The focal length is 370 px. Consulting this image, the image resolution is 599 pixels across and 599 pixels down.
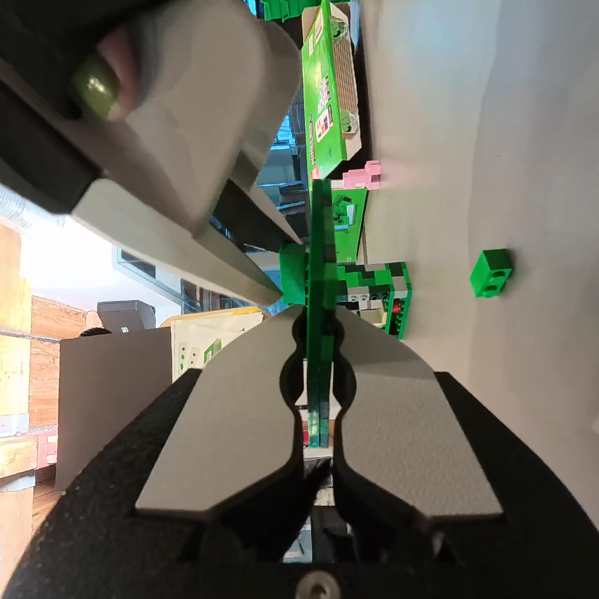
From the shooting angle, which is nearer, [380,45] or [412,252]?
[412,252]

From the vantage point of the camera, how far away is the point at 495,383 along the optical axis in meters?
0.144

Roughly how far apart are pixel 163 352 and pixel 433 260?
54.8cm

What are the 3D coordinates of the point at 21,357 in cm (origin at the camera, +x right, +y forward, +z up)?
(-213.8, 294.3, -47.8)

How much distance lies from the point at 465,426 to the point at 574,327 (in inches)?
1.86

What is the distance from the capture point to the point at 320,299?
0.095m

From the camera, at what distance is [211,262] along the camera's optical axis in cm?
10.2

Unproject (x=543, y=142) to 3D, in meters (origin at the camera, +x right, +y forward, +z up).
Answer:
(0.071, 0.110, 0.045)

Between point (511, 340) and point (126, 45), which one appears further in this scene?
point (511, 340)

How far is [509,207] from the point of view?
0.430 ft

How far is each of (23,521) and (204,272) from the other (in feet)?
11.872

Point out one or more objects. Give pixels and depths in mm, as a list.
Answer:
- small green brick (293, 276): 129 mm
- loose green brick (490, 274): 130 mm

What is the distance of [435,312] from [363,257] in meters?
0.397

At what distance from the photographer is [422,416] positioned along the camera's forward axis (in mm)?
79

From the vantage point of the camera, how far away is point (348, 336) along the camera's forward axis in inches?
4.23

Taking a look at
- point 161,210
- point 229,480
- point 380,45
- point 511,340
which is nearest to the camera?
point 229,480

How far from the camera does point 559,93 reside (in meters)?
0.103

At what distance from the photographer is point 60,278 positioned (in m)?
3.273
